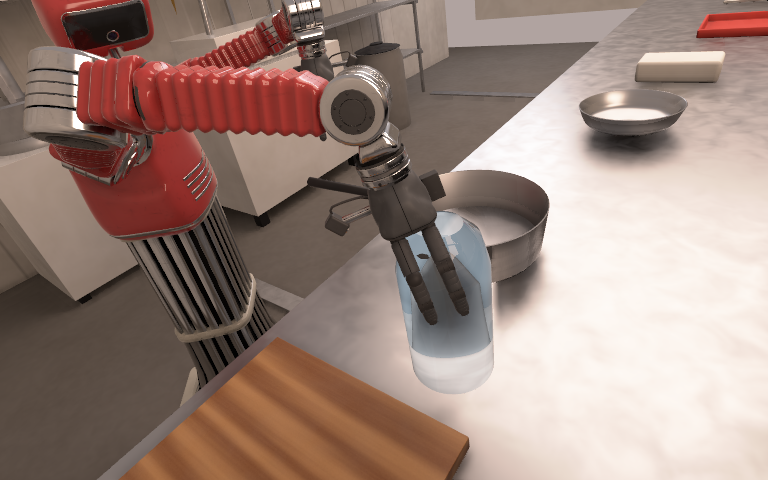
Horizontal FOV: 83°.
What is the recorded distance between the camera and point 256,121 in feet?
1.45

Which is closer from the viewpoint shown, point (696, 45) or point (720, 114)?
point (720, 114)

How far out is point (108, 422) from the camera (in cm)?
176.3

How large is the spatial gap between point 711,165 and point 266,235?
2.40 meters

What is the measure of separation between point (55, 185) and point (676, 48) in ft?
9.90

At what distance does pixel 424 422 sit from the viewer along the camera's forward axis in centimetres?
54.1

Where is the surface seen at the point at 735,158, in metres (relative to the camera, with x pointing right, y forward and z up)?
(0.806, 0.990, 0.187)

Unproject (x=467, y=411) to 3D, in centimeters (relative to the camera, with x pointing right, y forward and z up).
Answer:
(11.0, 56.9, -22.6)

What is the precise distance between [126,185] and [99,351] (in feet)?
5.32

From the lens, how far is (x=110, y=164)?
71.6 centimetres

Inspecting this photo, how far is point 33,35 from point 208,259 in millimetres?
2597

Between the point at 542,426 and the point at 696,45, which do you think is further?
the point at 696,45

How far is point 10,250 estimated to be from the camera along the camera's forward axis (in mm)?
2756

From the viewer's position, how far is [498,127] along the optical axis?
3753mm

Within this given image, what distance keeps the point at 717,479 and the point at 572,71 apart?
5.443 ft

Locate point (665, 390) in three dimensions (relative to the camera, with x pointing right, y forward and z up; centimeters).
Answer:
(35.8, 54.8, -19.1)

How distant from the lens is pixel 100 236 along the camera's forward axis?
2.49m

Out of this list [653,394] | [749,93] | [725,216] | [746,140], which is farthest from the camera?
[749,93]

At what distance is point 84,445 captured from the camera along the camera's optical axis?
1.69m

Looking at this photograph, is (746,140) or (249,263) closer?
(746,140)

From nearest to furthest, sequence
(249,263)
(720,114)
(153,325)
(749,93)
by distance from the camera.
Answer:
(720,114) → (749,93) → (153,325) → (249,263)

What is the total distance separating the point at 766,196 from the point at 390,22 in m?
5.08

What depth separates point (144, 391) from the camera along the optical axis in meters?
1.87
